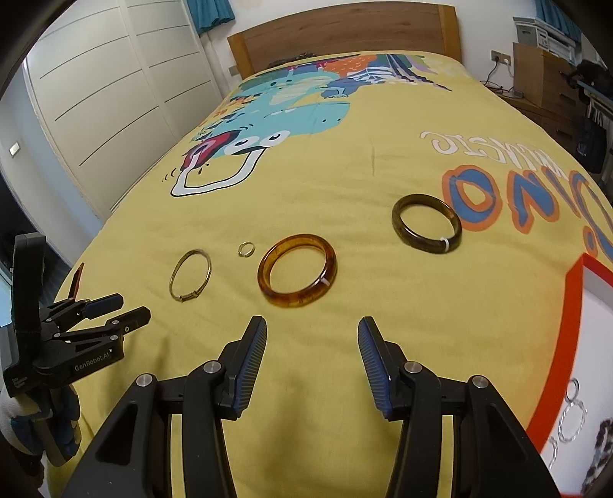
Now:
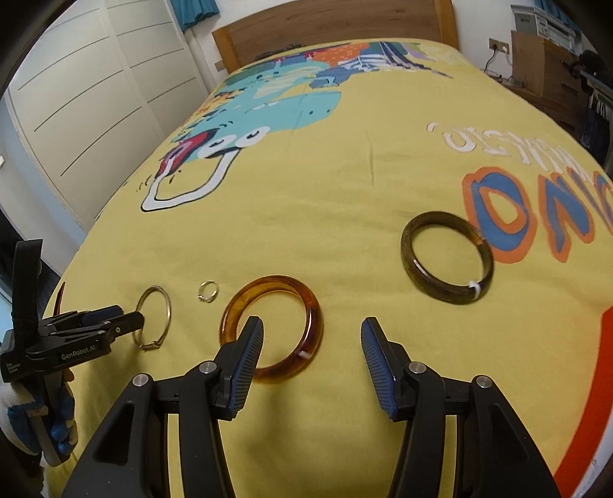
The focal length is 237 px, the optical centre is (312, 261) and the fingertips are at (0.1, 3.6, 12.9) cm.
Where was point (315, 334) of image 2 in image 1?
[332, 269]
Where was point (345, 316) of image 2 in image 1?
[353, 259]
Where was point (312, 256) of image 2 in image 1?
[328, 222]
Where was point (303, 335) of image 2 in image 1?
[323, 270]
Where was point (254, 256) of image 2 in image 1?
[283, 223]
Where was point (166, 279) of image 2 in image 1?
[205, 243]
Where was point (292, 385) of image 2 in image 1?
[314, 306]
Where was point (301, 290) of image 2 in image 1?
[321, 243]
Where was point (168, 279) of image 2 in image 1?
[207, 244]
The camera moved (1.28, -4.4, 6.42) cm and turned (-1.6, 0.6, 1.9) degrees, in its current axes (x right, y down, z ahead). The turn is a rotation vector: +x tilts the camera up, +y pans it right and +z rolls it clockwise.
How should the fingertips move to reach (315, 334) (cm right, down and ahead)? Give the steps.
Same point in image 1: (332, 269)
Lens distortion: small
With the camera's turn undone = (332, 269) rotated by (1.6, -0.6, -1.9) degrees = (330, 262)
Parallax in y = 262 - 334 = -72 px
Pixels from centre = 262 - 261 = 1 px
Depth = (focal length * move down - pixels from centre * move ahead) / parallax = (237 * (-4.4) - 1 * 6.42) / (-72) = (-1042.8 - 6.42) / (-72) = -1049.22 / (-72) = 14.6 cm
Right of the camera = (x - centre x) * depth / focal length = (315 - 312) * 14.6 / 237 = 0.2 cm
Down from the camera = (y - centre y) * depth / focal length = (334 - 261) * 14.6 / 237 = 4.5 cm
From the fingertips = (right, down, depth) - fingertips = (0.2, 4.5, 14.6) - (0.1, 3.6, 12.9) = (0.1, 0.9, 1.7) cm
Would the fingertips close on that exact spot? maybe
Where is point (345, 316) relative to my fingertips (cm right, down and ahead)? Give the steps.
Same point in image 1: (353, 259)
Lens distortion: small
With the camera's turn undone = (353, 259) rotated by (1.6, -0.6, -1.9) degrees = (350, 251)
Parallax in y = 251 - 316 = -65 px
Pixels from centre = 251 - 261 = -10 px
Depth = (focal length * move down - pixels from centre * move ahead) / parallax = (237 * (-4.4) - (-10) * 6.42) / (-65) = (-1042.8 - (-64.2)) / (-65) = -978.6 / (-65) = 15.1 cm
Right of the camera = (x - centre x) * depth / focal length = (345 - 312) * 15.1 / 237 = 2.1 cm
Down from the camera = (y - centre y) * depth / focal length = (316 - 261) * 15.1 / 237 = 3.5 cm
From the fingertips = (right, down, depth) - fingertips = (2.1, 3.5, 15.1) - (0.1, 3.6, 12.9) = (2.0, -0.1, 2.2) cm
Would the fingertips close on that exact spot? no
